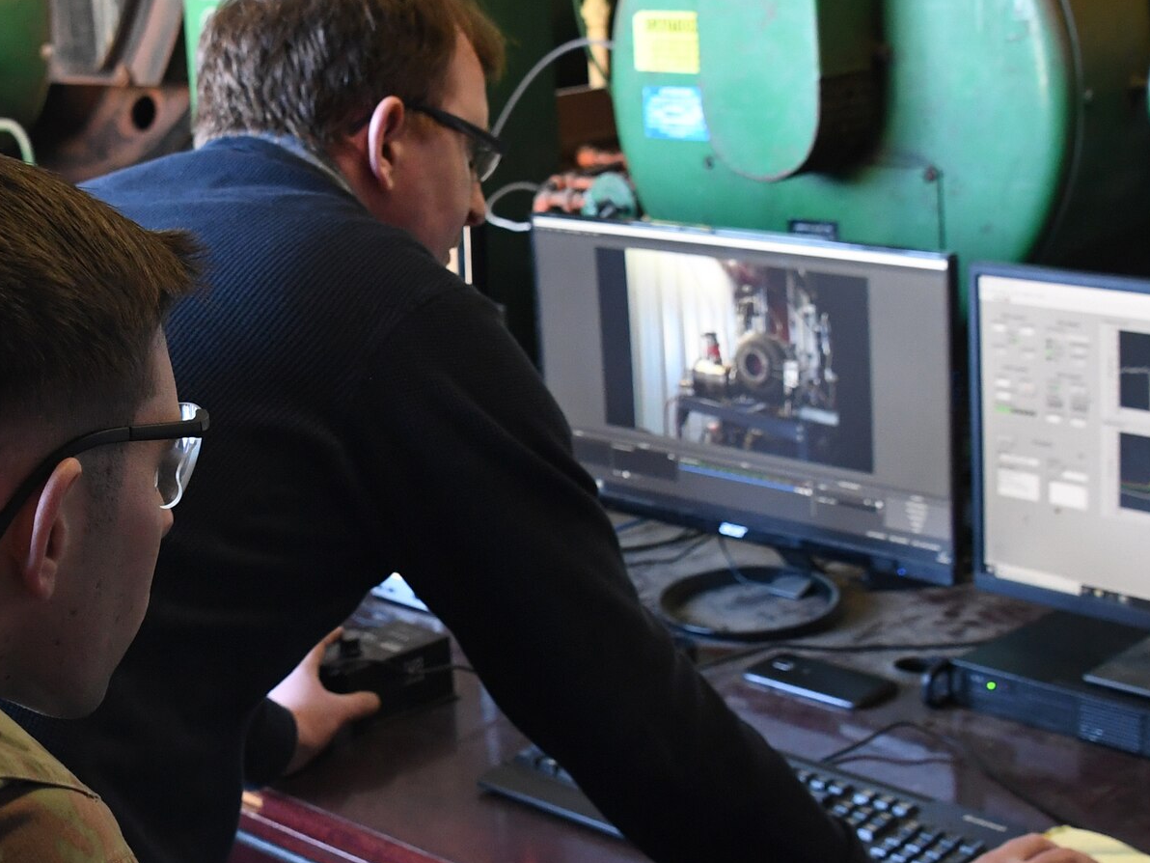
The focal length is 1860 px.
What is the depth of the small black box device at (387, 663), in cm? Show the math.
Endpoints: (320, 669), (453, 669)
Real size ~ 13.4 cm
Size in the image = 453 - 320 = 133 px
Depth = focal length * real size / size in the image = 1860 * 13.4 / 133 = 187.4 cm
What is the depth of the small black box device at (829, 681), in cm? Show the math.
Endpoints: (752, 665), (885, 700)
Real size ~ 13.6 cm
Size in the image = sqrt((885 - 752)**2 + (700 - 665)**2) = 138 px
Depth = focal length * real size / size in the image = 1860 * 13.6 / 138 = 183.3 cm
